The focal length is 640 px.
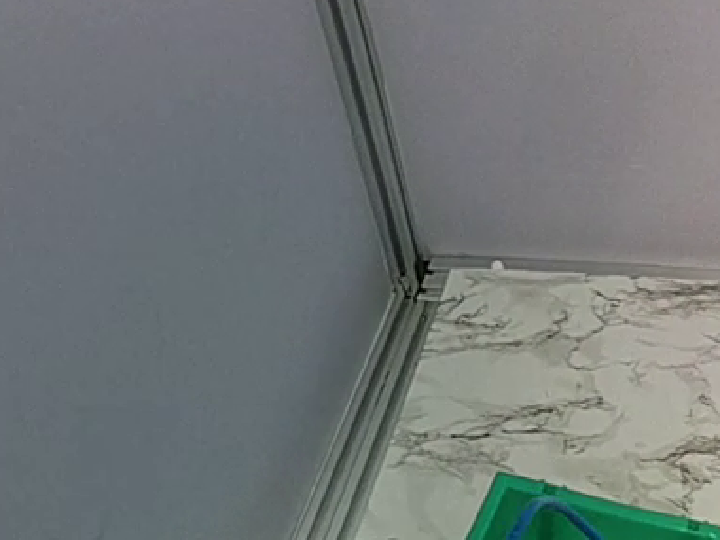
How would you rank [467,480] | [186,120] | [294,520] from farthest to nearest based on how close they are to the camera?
[294,520] > [467,480] > [186,120]

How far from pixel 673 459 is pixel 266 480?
0.309 meters

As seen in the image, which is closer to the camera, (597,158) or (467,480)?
(467,480)

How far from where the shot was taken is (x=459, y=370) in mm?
543

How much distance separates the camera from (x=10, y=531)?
9.92 inches

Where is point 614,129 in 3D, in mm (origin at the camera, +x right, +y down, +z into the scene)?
(222, -127, 526)

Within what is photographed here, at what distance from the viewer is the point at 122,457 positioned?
32.8cm

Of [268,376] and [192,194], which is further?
[268,376]

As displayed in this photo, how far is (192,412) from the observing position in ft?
1.268

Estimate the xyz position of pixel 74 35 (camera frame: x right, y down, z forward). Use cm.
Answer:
(-14.3, -12.1, 28.8)

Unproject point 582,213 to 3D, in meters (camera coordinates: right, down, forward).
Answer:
(0.215, -0.058, 0.596)

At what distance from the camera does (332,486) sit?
509mm

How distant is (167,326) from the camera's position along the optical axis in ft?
1.198

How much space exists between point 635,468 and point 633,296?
0.192 m

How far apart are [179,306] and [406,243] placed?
13.52 inches

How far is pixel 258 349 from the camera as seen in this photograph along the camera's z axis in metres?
0.457

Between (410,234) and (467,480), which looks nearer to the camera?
(467,480)

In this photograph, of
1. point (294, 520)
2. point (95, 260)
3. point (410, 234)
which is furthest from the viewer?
point (410, 234)

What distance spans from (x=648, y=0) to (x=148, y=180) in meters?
0.392

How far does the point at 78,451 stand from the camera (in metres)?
0.297

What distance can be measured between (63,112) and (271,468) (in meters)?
0.304

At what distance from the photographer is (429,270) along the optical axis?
692 mm

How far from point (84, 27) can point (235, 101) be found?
140mm
